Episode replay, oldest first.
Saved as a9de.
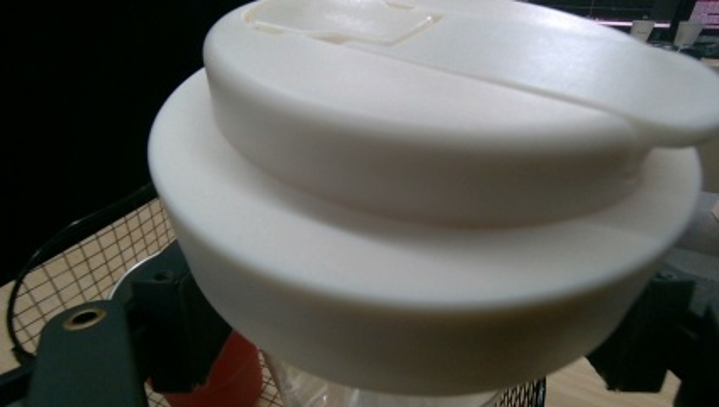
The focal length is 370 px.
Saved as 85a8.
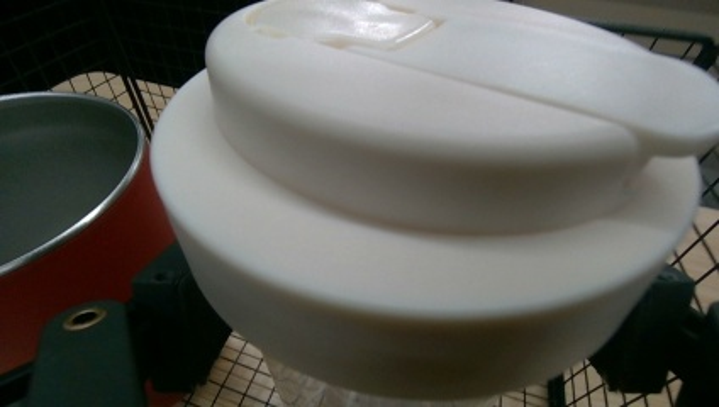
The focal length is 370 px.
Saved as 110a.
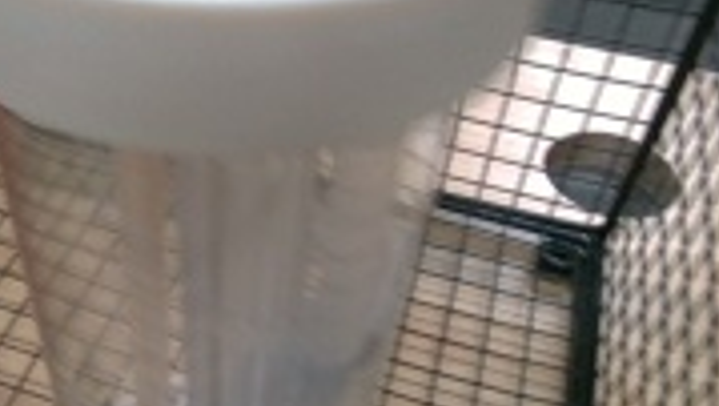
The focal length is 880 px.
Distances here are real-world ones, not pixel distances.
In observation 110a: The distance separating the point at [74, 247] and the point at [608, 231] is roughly 22.5 centimeters.
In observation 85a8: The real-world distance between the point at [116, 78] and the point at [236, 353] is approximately 40.9 centimeters.
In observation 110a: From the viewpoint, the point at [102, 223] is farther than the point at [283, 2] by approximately 2.3 centimeters.
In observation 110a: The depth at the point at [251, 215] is 11.2 centimeters.
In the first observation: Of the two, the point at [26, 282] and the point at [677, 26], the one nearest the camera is the point at [26, 282].
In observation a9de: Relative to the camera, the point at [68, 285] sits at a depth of 43.8 centimeters.
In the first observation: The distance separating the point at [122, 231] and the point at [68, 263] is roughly 7.9 centimeters.
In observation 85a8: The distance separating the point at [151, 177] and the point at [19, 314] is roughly 4.6 centimeters.
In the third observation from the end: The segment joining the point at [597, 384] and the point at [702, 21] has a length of 201.5 centimeters.
